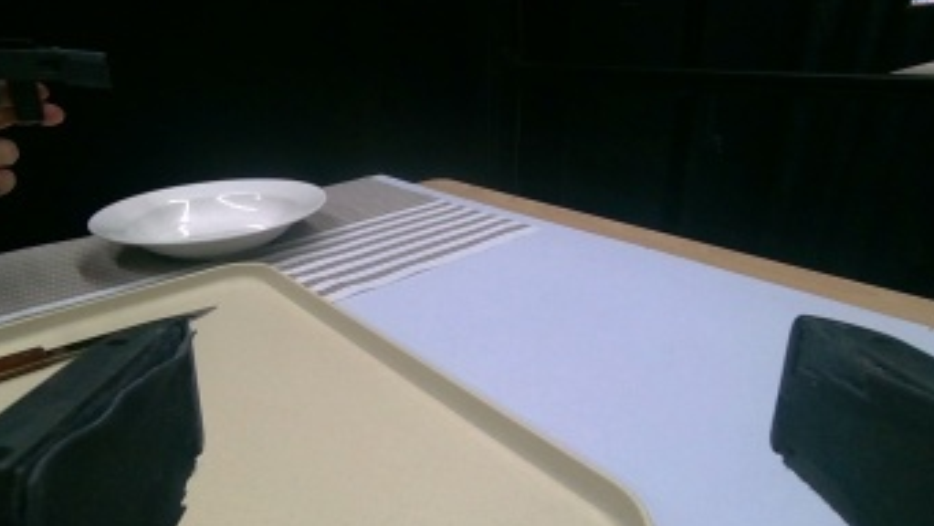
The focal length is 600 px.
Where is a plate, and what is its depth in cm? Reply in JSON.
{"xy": [209, 220], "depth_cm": 59.9}
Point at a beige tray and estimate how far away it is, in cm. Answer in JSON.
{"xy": [387, 508], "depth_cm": 24.3}
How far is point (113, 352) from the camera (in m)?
0.08
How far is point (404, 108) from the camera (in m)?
1.10
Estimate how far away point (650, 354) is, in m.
0.35
